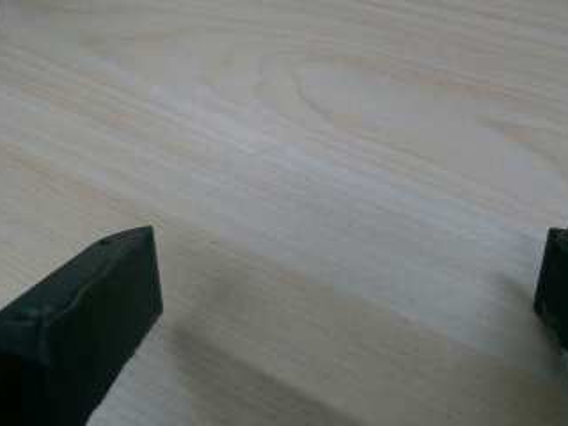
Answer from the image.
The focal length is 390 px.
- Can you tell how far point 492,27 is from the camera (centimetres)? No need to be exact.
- approximately 14 cm
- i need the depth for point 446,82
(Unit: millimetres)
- approximately 131 mm
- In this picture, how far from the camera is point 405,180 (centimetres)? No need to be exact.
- approximately 12 cm
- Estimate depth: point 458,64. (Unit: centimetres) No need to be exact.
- approximately 13 cm
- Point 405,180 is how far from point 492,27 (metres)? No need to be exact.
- approximately 0.08 m
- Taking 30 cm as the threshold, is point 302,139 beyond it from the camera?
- no
